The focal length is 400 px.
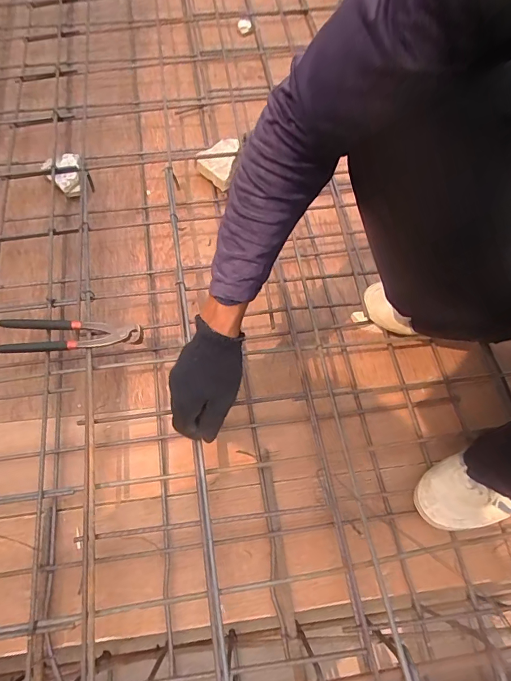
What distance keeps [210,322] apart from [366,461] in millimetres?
318

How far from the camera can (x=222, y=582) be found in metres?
0.494

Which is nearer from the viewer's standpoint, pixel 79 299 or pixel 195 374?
pixel 195 374

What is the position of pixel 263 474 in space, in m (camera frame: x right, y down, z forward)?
(0.011, 0.187, 0.543)

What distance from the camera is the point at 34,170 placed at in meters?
0.806

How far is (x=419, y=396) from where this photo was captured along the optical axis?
2.098 ft

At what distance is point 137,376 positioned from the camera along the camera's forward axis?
0.628 metres

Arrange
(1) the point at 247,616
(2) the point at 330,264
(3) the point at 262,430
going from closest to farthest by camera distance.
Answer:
(1) the point at 247,616, (3) the point at 262,430, (2) the point at 330,264

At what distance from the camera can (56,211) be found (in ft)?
2.473

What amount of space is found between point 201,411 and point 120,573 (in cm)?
24.8

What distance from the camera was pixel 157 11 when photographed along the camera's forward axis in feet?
3.672

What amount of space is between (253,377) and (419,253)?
1.045ft

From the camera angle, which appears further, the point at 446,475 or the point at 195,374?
the point at 446,475

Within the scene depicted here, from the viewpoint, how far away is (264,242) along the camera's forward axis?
422mm

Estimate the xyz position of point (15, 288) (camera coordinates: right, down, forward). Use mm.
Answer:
(-415, -88, 671)

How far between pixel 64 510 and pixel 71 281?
1.253ft

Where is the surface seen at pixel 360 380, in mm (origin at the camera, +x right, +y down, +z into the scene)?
(170, 69, 668)

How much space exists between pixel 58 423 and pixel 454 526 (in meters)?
0.562

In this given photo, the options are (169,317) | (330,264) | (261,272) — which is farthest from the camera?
(330,264)

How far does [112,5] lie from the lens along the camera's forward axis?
3.643 ft

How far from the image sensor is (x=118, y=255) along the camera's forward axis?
0.737 m

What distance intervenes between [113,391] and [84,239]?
10.82 inches

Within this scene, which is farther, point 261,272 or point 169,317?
point 169,317
